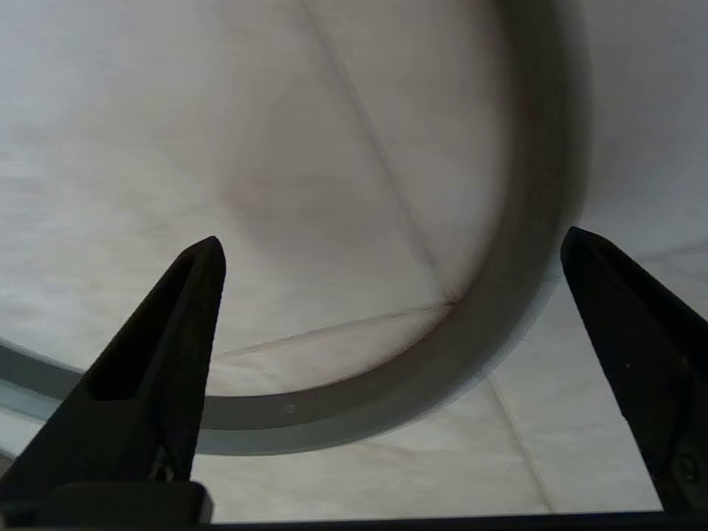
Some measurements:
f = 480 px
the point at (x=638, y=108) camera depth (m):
0.12
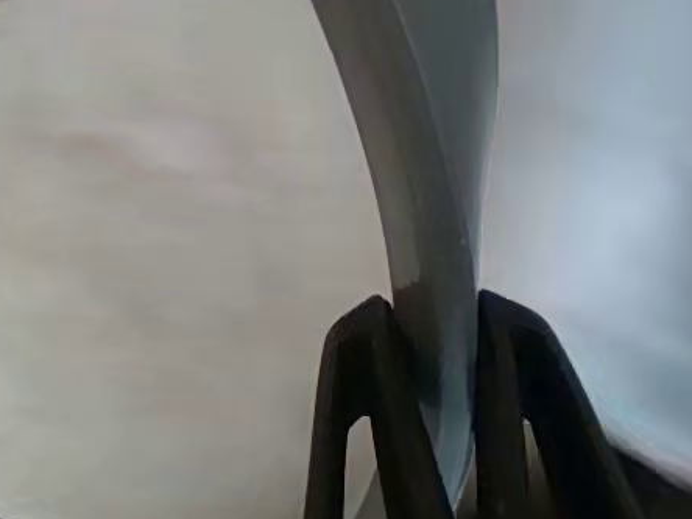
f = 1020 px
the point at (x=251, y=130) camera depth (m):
0.54
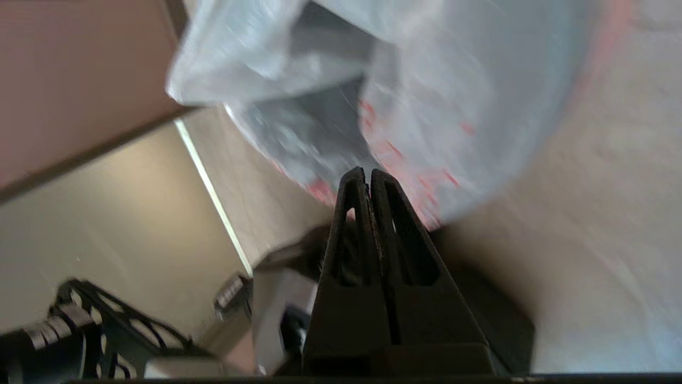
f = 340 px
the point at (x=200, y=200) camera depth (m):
1.07
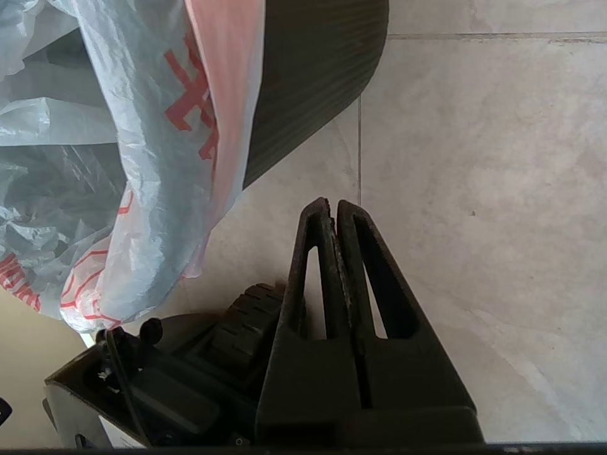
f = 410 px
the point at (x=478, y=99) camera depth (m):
0.32
